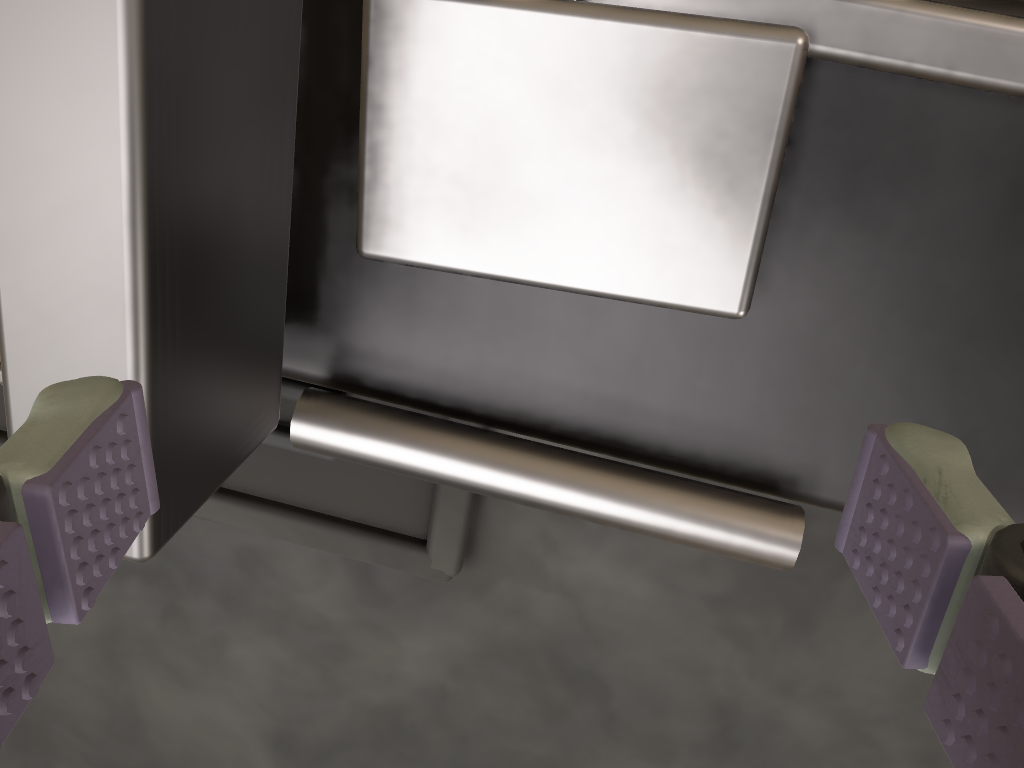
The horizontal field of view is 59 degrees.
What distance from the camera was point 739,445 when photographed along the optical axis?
0.22 m

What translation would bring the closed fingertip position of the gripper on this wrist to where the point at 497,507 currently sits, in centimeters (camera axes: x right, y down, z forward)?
(-0.3, 2.6, 14.0)

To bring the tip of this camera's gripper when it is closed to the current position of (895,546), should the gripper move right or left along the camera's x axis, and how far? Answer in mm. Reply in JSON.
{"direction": "right", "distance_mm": 53}

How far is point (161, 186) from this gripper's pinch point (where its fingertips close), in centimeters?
6.9

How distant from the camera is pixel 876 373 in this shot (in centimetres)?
20.8

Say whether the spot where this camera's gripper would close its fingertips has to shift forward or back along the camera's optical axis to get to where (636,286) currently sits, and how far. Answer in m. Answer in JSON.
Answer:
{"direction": "forward", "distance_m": 0.059}

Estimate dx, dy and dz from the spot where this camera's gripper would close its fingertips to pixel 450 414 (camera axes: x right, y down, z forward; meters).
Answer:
(-0.015, -0.004, 0.097)

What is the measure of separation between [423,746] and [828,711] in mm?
140

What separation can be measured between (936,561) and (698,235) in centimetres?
9.6

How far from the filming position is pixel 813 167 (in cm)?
19.3

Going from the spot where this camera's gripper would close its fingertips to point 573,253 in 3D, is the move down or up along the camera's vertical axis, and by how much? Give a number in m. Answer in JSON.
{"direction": "up", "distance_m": 0.040}

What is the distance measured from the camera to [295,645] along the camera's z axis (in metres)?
0.32

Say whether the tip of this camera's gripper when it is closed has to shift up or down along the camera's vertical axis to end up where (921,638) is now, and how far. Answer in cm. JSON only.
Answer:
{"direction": "down", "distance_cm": 2.1}

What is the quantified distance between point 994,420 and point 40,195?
0.649 feet

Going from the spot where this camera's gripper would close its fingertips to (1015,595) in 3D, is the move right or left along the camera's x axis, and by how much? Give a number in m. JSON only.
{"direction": "right", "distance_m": 0.057}

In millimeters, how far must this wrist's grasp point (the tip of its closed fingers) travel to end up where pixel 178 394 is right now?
65

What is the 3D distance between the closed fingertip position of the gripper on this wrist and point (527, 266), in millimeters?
73

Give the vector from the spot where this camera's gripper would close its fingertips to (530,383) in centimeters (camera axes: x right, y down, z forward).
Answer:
(0.6, -1.2, 8.7)

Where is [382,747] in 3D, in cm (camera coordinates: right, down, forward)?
(-4.7, 13.2, 33.3)

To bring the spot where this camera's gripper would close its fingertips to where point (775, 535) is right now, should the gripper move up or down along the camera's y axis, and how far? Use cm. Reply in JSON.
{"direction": "down", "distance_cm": 2.3}
